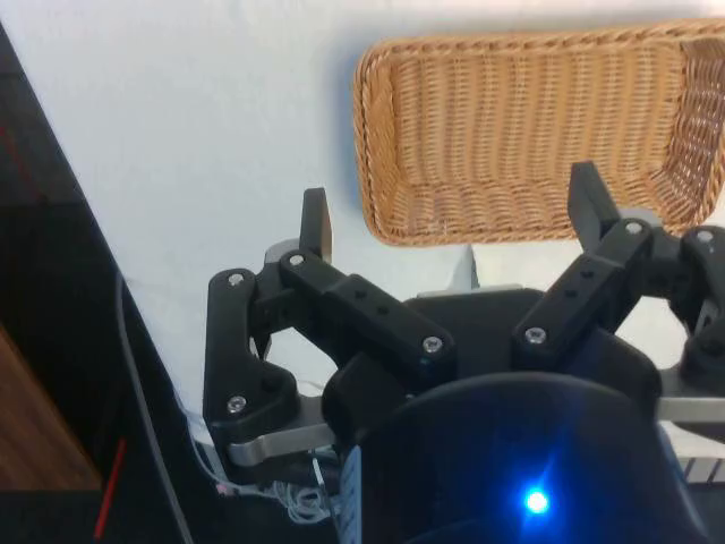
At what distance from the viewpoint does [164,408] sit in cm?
117.5

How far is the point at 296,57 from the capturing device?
564mm

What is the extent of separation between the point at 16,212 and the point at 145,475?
0.896 m

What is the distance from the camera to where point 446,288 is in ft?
2.467

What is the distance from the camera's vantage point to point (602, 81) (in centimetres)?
56.0

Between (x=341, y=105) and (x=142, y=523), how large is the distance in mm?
835

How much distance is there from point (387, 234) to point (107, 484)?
2.684 ft

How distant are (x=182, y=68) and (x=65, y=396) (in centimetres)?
98.3

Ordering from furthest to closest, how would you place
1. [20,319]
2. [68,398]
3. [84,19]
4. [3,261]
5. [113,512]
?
[3,261]
[20,319]
[68,398]
[113,512]
[84,19]

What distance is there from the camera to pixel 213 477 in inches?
42.47

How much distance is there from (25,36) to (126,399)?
2.836 ft

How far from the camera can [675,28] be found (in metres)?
0.482

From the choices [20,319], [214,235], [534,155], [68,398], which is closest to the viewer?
[534,155]

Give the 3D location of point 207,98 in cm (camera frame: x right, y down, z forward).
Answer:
(-13.5, -15.9, 59.3)

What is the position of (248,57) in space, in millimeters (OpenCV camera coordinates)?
(-95, -185, 565)

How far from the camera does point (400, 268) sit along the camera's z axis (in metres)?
0.731

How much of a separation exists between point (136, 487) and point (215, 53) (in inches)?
33.22

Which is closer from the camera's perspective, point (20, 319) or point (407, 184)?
point (407, 184)

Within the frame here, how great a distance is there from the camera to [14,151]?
1.636m

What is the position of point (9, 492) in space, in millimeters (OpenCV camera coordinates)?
(-603, 354, 1179)

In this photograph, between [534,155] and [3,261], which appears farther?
[3,261]

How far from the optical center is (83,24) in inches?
21.63

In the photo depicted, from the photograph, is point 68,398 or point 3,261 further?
point 3,261
